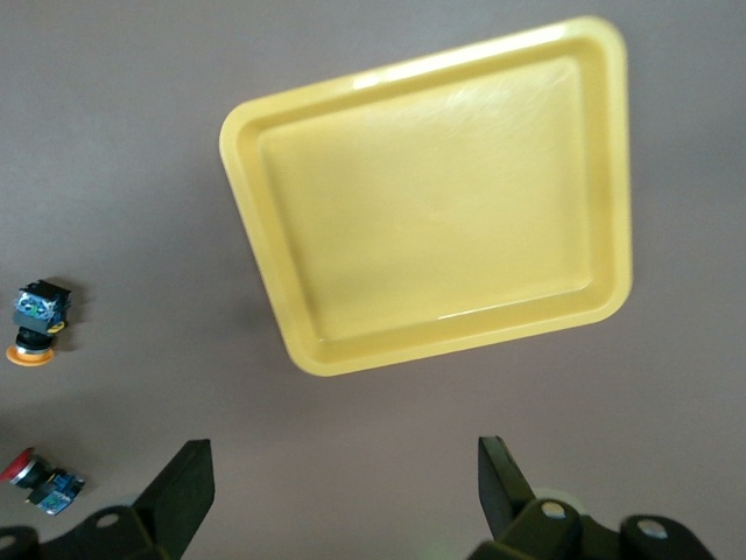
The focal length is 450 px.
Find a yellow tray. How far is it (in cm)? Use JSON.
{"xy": [437, 187], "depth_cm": 41.1}
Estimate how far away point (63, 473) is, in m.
0.535
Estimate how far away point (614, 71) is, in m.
0.351
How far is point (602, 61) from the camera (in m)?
0.353
